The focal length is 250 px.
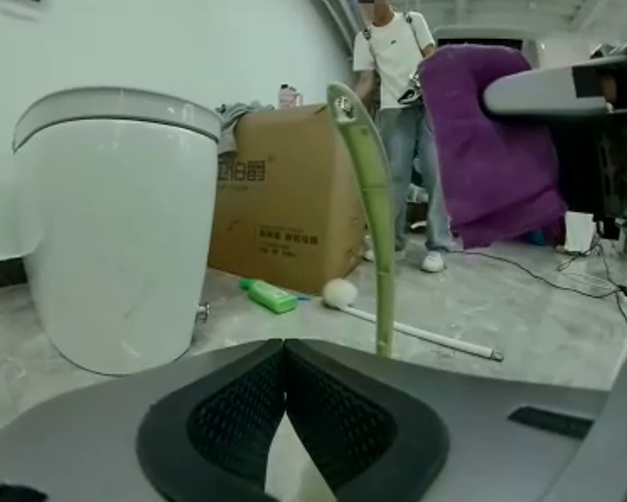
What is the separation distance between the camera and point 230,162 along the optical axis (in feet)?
2.89

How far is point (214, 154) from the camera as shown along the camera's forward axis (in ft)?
1.29

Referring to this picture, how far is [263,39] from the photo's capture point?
138.0 cm

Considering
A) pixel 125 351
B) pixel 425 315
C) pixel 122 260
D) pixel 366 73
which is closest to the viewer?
pixel 122 260

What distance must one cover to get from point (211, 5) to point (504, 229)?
5.435 feet

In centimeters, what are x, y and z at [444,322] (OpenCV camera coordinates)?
(37.6, 21.1, 70.2)

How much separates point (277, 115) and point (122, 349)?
2.628ft

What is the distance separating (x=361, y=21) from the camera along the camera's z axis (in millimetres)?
2274

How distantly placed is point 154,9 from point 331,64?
7.793ft

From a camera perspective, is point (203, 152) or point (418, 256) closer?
point (203, 152)

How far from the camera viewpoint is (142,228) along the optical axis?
0.29 m

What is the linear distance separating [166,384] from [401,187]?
1480 millimetres

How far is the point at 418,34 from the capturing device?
41.91 inches

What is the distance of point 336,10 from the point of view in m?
2.11

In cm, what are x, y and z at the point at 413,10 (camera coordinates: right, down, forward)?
(138.4, -295.7, 230.5)

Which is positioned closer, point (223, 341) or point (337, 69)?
point (223, 341)

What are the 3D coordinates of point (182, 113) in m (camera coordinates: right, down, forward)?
(-0.177, -0.187, 0.287)

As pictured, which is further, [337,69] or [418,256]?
[337,69]

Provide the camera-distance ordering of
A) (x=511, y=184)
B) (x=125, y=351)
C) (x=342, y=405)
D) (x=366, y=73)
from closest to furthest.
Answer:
(x=342, y=405)
(x=511, y=184)
(x=125, y=351)
(x=366, y=73)

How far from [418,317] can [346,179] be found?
1.633ft

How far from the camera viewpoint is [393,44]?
43.59 inches

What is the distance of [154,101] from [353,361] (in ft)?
1.15

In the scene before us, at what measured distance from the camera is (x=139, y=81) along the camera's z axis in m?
0.75
